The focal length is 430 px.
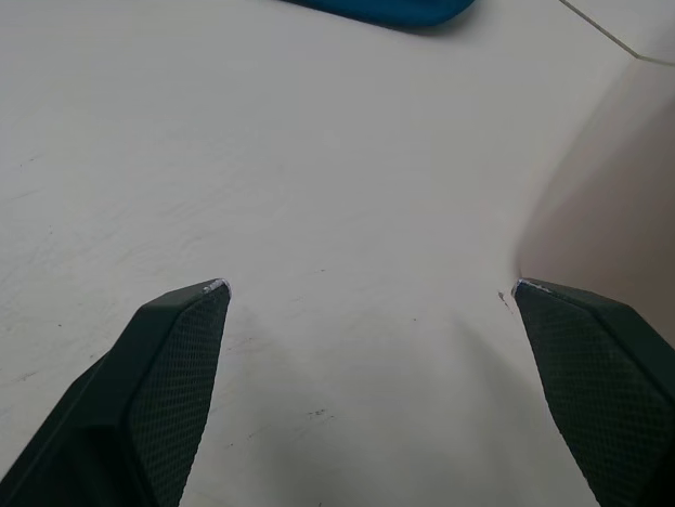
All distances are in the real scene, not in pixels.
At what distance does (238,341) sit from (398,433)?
54mm

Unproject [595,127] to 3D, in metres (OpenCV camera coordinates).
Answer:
(0.122, -0.060, 0.196)

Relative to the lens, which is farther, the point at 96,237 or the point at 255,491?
the point at 96,237

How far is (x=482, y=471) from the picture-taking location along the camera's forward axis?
11.6 centimetres

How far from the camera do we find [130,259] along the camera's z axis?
0.446 ft

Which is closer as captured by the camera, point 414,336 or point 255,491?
point 255,491

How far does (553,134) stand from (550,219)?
0.052m

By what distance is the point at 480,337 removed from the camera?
141 mm

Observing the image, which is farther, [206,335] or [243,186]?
[243,186]

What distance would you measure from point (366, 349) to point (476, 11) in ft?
0.634

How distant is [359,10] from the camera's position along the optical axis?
8.12 inches

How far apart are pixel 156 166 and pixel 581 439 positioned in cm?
14.8

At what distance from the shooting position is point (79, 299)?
128 millimetres

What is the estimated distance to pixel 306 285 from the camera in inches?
5.54

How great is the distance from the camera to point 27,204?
0.456 feet

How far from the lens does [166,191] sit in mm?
148

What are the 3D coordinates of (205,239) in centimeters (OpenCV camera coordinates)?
(-4.4, -0.5, 14.3)

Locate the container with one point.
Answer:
(633, 198)
